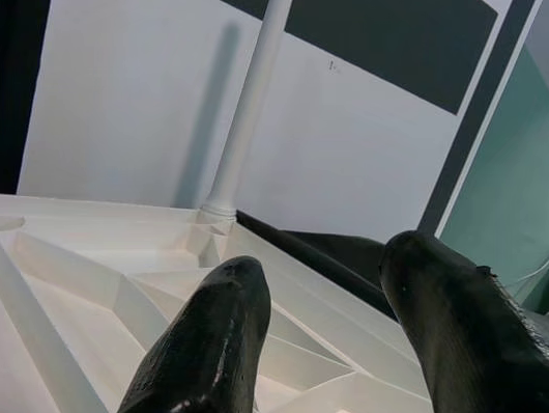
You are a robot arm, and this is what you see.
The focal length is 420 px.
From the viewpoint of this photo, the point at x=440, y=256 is 83 millimeters away.
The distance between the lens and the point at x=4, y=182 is 513 millimeters.
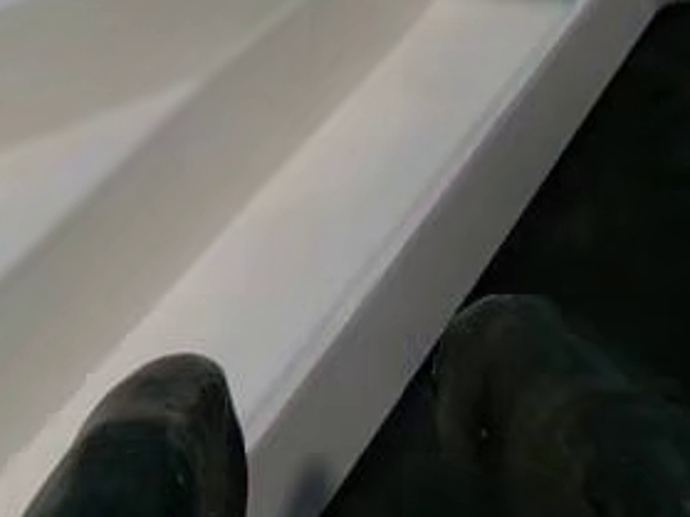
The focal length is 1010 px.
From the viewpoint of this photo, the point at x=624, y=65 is 238 millimeters away.
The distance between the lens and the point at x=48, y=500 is 71 millimeters.
